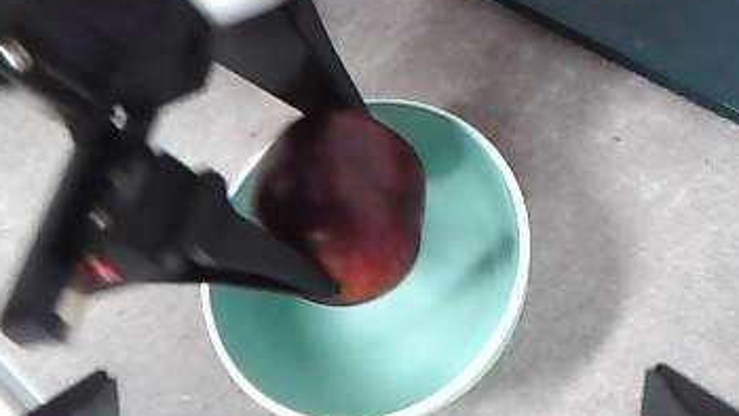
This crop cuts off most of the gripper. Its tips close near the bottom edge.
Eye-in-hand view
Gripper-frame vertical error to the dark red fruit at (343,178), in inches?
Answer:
Go 1.1 inches down.
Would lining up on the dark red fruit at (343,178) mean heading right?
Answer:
no
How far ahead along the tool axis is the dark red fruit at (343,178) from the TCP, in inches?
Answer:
Around 5.9 inches forward.
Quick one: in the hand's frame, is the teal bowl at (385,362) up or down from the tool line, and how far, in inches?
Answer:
The gripper should go 5.0 inches down.
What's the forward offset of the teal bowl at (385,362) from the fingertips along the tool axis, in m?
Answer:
Looks like 0.206 metres.
